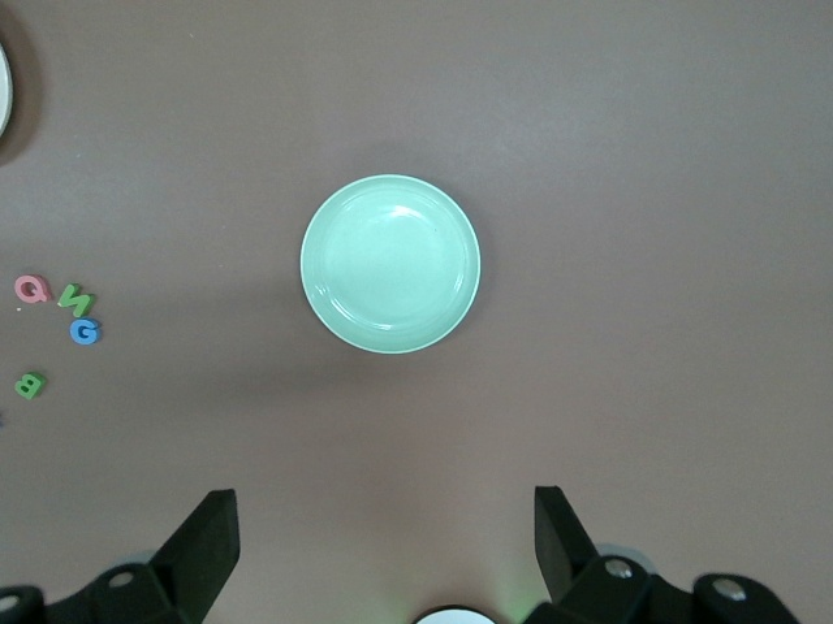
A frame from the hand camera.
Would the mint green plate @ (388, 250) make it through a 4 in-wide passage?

Nope.

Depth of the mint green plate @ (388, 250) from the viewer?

0.572 m.

